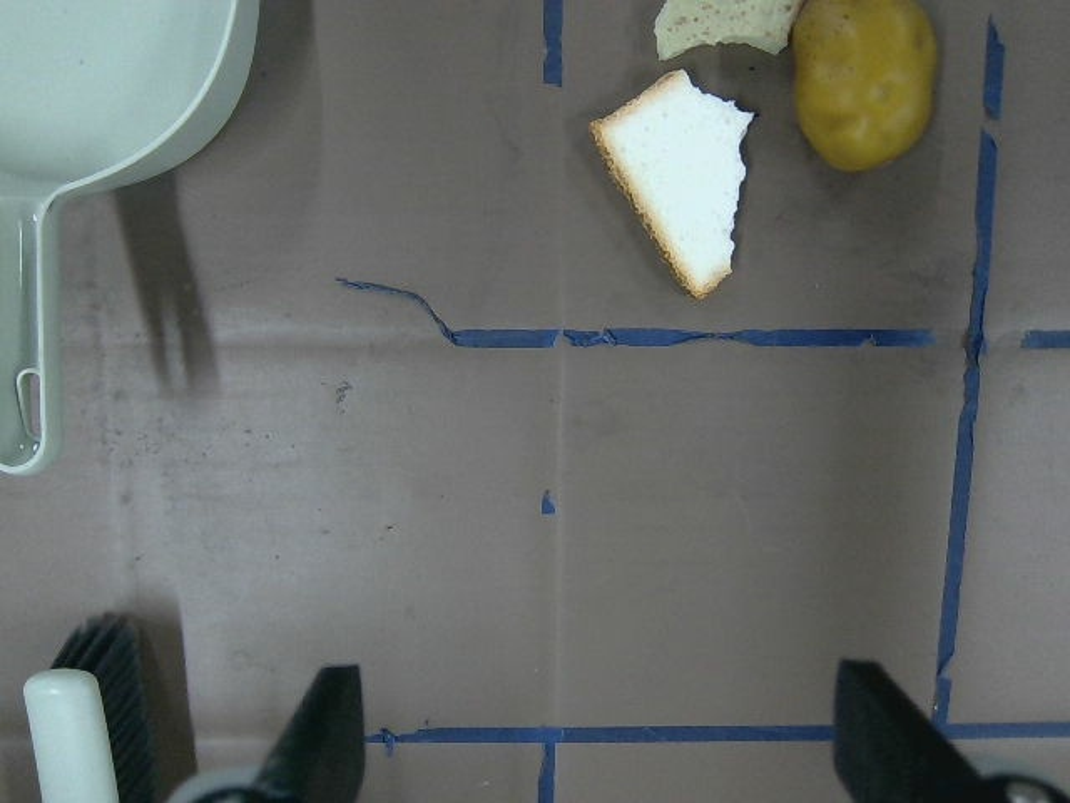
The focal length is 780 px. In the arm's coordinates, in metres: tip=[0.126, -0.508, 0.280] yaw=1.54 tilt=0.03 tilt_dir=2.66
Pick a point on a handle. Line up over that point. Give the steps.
Handle: pixel (39, 317)
Spot straight below the gripper: (554, 461)
Error right in the picture ≈ -0.234 m
Error up in the picture ≈ 0.085 m
Picture right, in the arm's axes = (cos(yaw), sin(yaw)) = (cos(1.54), sin(1.54)) = (0.031, 1.000)
Picture up, in the arm's axes = (-sin(yaw), cos(yaw)) = (-1.000, 0.031)
Move = error right × picture right + error up × picture up = -0.234 × (0.031, 1.000) + 0.085 × (-1.000, 0.031) = (-0.092, -0.231) m
Target = tip + move = (0.126, -0.508) + (-0.092, -0.231) = (0.034, -0.739) m
Length of the move = √((-0.092)² + (-0.231)²) = 0.249 m
Lined up to begin with (within 0.02 m)? 0.249 ≥ 0.02, so no
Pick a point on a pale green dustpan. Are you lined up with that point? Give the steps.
Pale green dustpan: pixel (117, 87)
Spot straight below the gripper: (554, 461)
Error right in the picture ≈ -0.227 m
Error up in the picture ≈ 0.207 m
Picture right, in the arm's axes = (cos(yaw), sin(yaw)) = (cos(1.54), sin(1.54)) = (0.031, 1.000)
Picture up, in the arm's axes = (-sin(yaw), cos(yaw)) = (-1.000, 0.031)
Move = error right × picture right + error up × picture up = -0.227 × (0.031, 1.000) + 0.207 × (-1.000, 0.031) = (-0.214, -0.221) m
Target = tip + move = (0.126, -0.508) + (-0.214, -0.221) = (-0.088, -0.729) m
Length of the move = √((-0.214)² + (-0.221)²) = 0.308 m
Lined up (within 0.02 m)? 0.308 ≥ 0.02, so no
